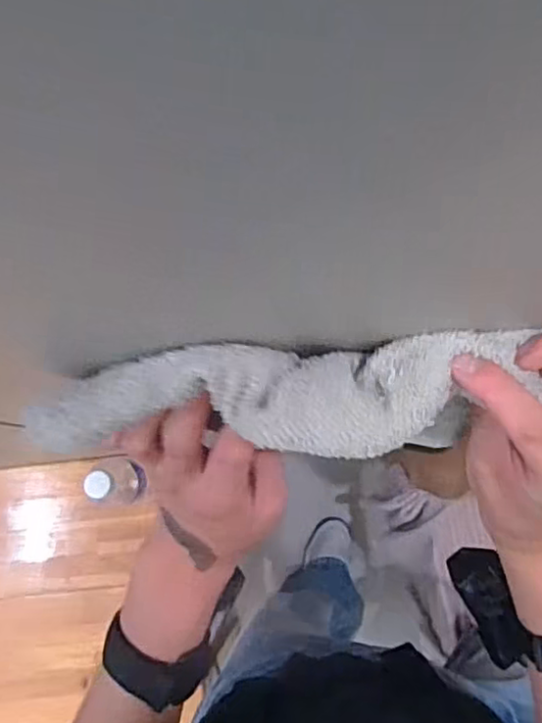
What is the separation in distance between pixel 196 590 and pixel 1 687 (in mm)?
806

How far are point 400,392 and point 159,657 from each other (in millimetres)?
236

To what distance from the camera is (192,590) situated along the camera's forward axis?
38.7 centimetres

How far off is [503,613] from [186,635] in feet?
0.61

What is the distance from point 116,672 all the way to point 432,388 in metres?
0.27

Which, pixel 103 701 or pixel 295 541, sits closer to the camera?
pixel 103 701

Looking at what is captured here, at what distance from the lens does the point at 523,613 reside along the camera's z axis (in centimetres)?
35.0

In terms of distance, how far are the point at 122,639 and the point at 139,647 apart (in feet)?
0.06

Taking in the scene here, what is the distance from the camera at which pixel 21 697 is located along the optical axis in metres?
1.01

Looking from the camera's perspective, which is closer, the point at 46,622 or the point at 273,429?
the point at 273,429

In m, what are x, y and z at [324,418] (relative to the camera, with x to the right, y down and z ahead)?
(0.021, 0.022, 0.247)

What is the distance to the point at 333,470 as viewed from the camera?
63.61 inches

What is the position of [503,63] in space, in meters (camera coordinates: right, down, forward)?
(0.218, -0.280, 0.586)

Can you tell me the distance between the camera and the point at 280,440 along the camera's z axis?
0.803 feet

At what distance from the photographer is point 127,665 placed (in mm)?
396

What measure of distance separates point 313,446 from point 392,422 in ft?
0.11

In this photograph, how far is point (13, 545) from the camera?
3.444ft

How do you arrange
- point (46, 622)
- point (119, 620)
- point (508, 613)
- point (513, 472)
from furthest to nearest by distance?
point (46, 622), point (119, 620), point (508, 613), point (513, 472)

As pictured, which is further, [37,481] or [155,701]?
[37,481]

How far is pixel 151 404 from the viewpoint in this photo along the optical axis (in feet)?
0.82

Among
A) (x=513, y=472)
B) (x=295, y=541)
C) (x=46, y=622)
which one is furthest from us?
(x=295, y=541)

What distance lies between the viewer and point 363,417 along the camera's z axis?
252 millimetres

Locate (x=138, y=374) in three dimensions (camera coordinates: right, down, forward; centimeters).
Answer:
(-5.0, 0.5, 24.9)
